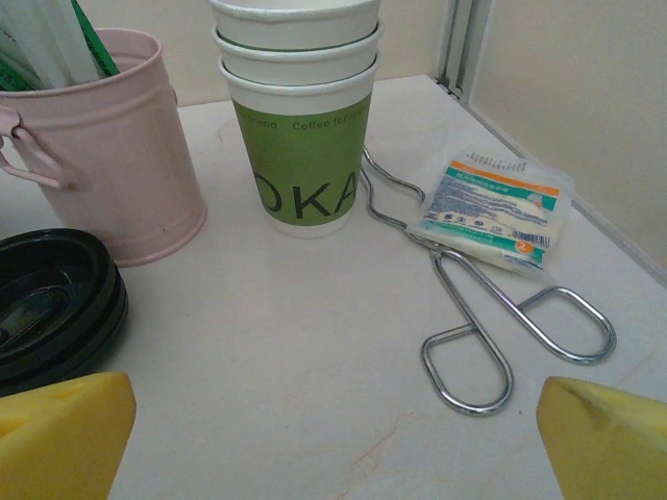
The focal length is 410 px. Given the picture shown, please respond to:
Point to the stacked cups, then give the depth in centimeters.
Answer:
[297, 115], 20.6 centimeters

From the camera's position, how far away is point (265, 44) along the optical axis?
0.183 meters

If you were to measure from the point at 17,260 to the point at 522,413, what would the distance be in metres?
0.270

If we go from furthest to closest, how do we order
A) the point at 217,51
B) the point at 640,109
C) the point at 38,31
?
the point at 217,51 → the point at 640,109 → the point at 38,31

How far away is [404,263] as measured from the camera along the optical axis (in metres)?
0.261

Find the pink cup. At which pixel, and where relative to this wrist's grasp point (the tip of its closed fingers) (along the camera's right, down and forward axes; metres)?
[104,146], offset (-0.117, -0.087, 0.113)

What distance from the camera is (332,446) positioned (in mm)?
182

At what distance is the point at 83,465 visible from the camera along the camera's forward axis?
7.8 cm

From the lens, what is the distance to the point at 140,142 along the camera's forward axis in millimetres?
218

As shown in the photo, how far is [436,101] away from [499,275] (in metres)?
0.244

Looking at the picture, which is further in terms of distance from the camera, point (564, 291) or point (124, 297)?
point (564, 291)

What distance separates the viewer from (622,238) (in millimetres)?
330

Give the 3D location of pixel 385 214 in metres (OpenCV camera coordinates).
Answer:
(0.039, -0.026, 0.295)

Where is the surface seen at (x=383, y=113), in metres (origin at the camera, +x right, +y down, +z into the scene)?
(0.051, -0.137, 0.408)

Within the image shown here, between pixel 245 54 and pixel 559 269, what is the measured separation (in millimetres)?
220

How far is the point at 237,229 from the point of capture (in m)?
0.286

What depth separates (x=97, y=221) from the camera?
0.768 ft

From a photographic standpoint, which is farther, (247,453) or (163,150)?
(163,150)

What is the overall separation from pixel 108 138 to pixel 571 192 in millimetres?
303
